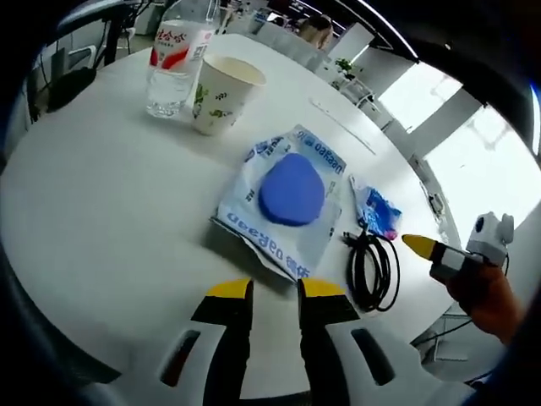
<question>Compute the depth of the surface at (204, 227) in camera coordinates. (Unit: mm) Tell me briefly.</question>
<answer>Somewhere near 137 millimetres.</answer>
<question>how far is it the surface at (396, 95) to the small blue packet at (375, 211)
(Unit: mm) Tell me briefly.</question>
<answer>The distance is about 4524 millimetres.</answer>
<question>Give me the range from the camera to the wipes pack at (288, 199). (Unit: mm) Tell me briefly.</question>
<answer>I'd say 188 millimetres.</answer>
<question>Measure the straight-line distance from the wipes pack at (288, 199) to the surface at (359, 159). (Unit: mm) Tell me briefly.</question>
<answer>314 millimetres or so.</answer>
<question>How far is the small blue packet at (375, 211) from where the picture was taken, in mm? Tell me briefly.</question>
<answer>295 millimetres or so.</answer>
